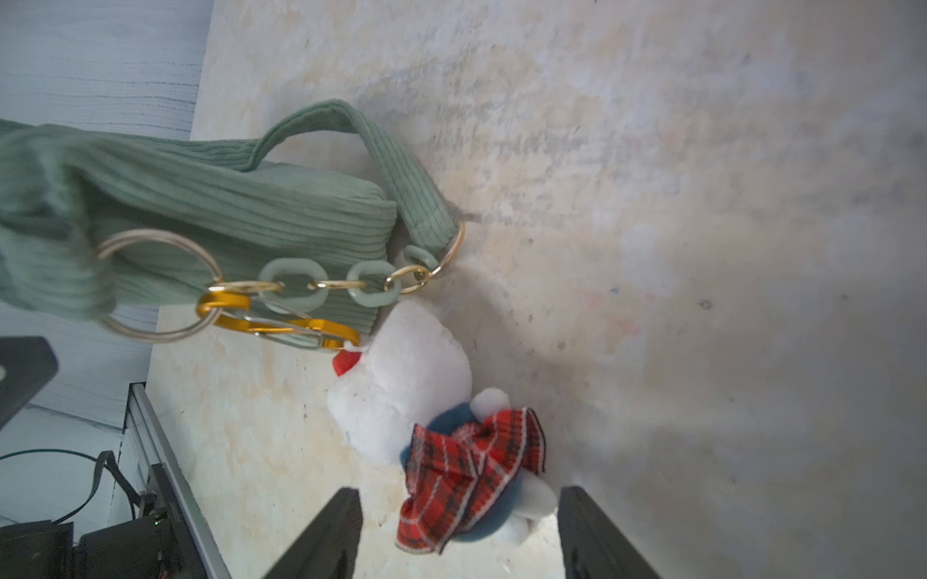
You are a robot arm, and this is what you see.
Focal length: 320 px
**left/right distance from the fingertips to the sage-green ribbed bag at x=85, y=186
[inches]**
3.8 inches left

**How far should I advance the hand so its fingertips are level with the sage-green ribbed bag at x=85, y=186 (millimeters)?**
25 millimeters

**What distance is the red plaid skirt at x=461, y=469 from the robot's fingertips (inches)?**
0.5 inches

